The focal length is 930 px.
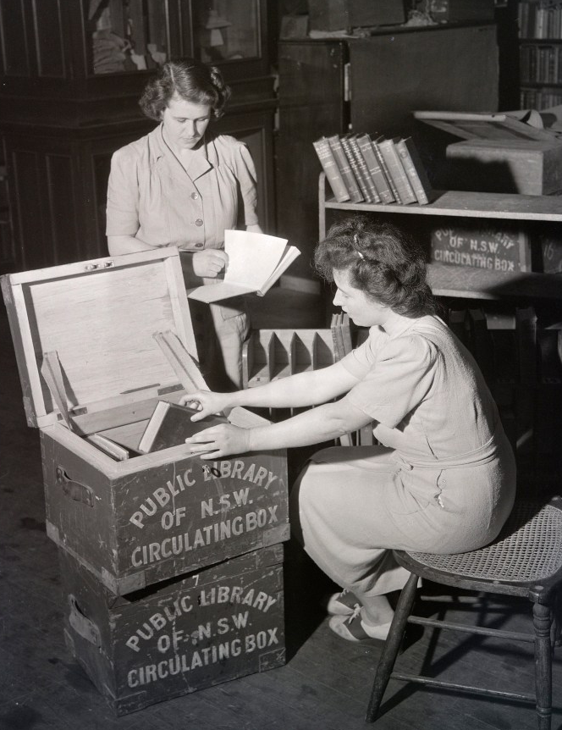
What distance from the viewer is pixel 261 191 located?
6360mm

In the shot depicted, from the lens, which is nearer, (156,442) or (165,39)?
(156,442)

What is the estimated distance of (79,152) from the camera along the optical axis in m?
5.30

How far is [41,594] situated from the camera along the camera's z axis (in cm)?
317

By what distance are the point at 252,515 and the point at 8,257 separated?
15.2 ft

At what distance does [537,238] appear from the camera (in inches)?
171

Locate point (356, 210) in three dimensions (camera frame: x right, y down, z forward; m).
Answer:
(0.32, -0.66, 3.93)

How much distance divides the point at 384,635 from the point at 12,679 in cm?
111

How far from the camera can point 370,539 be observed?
2.57 metres

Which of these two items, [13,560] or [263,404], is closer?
[263,404]

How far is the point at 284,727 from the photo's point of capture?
8.18ft

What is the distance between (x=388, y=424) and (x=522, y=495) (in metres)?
1.07

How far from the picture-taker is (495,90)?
6796 millimetres

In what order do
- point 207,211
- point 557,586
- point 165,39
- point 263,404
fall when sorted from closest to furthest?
point 557,586 → point 263,404 → point 207,211 → point 165,39

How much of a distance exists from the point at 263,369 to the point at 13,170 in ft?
10.2

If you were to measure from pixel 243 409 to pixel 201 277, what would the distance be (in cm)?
66

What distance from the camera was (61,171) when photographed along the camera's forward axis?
17.9 feet

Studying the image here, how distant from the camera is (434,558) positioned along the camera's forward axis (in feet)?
7.95

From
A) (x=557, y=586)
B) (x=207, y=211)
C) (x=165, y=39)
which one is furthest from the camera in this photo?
(x=165, y=39)

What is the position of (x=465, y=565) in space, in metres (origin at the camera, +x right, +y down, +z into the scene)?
(0.47, 0.51, 2.38)

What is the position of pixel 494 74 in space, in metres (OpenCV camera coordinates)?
(1.57, -2.13, 6.79)

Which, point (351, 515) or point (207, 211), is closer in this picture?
point (351, 515)

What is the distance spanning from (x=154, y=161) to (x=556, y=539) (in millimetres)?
1786
